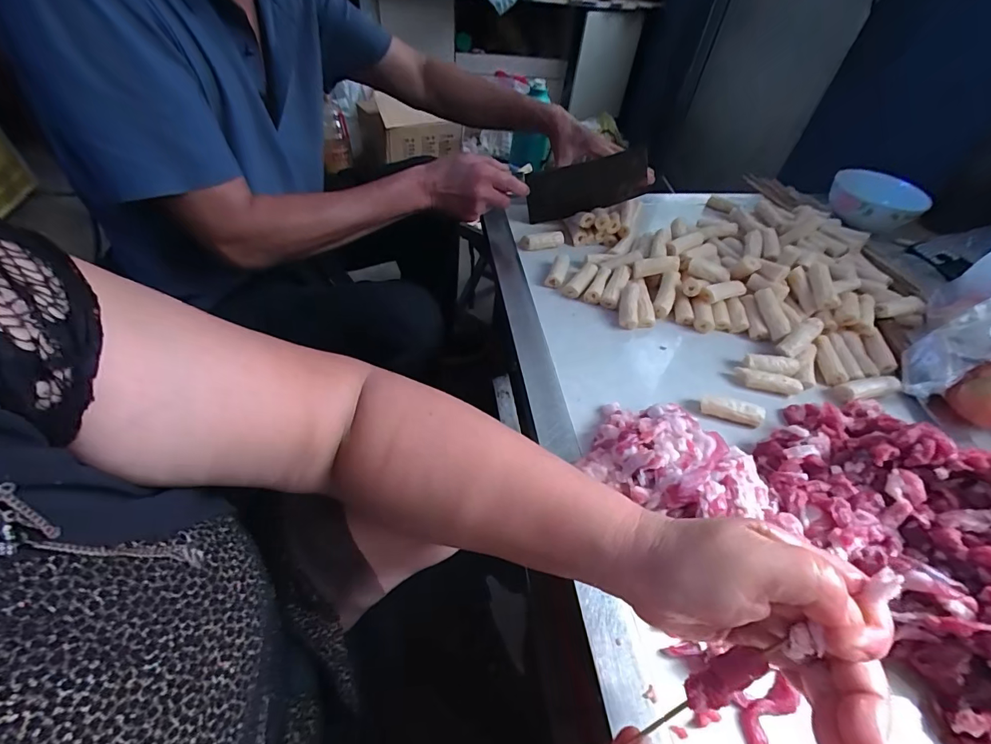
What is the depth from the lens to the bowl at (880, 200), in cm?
68.4
